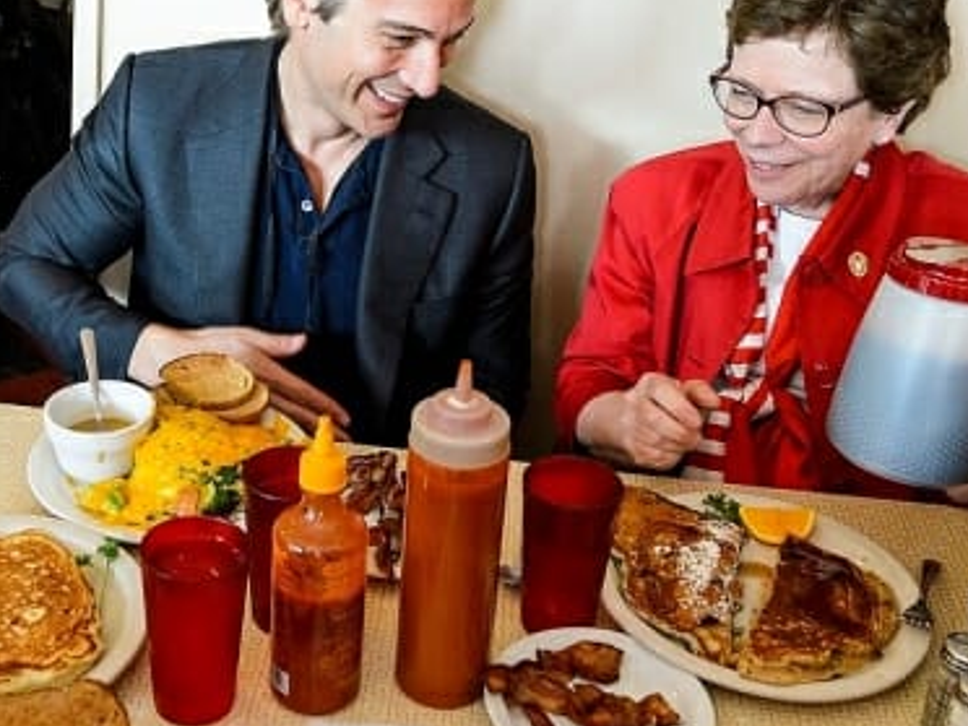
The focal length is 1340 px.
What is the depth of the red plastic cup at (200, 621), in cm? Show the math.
Edges: (193, 514), (193, 725)
Real size ≈ 16.5 cm
Size in the image = 725 - 514 = 211 px
Distance from the camera = focal length · real size / size in the image = 1340 · 16.5 / 211 = 104.8 cm
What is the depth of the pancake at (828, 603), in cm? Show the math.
Edges: (746, 623), (902, 622)
Real size ≈ 13.8 cm
Size in the image = √((902 - 746)² + (623 - 622)²) = 156 px
Distance from the camera = focal length · real size / size in the image = 1340 · 13.8 / 156 = 118.5 cm
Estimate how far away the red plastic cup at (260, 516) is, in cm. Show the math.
Edges: (273, 446), (264, 632)
Real size ≈ 16.5 cm
Size in the image = √((273 - 264)² + (632 - 446)²) = 186 px
Distance from the camera = focal length · real size / size in the image = 1340 · 16.5 / 186 = 118.9 cm
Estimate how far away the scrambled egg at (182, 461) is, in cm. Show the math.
Edges: (77, 503), (283, 429)
Real size ≈ 21.8 cm
Size in the image = √((283 - 77)² + (503 - 429)²) = 219 px
Distance from the camera = focal length · real size / size in the image = 1340 · 21.8 / 219 = 133.4 cm
